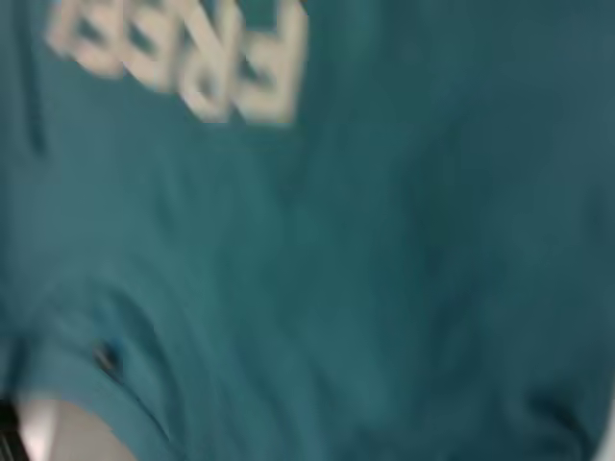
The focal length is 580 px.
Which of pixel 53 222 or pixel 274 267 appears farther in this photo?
pixel 53 222

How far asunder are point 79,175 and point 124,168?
4.3 cm

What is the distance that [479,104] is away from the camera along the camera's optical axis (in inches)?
8.41

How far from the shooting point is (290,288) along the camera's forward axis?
267 millimetres

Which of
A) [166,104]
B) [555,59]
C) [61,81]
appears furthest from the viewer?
[61,81]

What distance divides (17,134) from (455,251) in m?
0.299

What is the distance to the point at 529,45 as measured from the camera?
204 millimetres

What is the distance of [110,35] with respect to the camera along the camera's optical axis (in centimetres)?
31.7

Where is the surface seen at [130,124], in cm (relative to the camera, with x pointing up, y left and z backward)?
(5.8, 9.8, -31.5)

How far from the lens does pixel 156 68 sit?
11.76 inches

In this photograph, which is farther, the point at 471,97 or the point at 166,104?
the point at 166,104

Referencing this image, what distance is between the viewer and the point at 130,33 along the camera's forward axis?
0.307 meters

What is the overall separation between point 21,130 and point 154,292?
0.153 m

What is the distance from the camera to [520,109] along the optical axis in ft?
0.684

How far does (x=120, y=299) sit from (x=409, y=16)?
22.1 cm

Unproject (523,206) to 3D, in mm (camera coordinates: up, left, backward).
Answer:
(10, -77, -214)

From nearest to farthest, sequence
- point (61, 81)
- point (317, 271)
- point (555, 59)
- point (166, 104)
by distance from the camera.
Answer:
point (555, 59) < point (317, 271) < point (166, 104) < point (61, 81)

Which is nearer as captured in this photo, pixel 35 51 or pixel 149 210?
pixel 149 210

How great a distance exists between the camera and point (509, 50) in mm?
207

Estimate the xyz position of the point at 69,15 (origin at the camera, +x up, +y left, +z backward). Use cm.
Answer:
(12.4, 13.8, -33.5)

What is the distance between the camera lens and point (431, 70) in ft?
0.724

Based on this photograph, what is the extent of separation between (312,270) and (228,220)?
5.2cm

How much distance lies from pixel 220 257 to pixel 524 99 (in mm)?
156
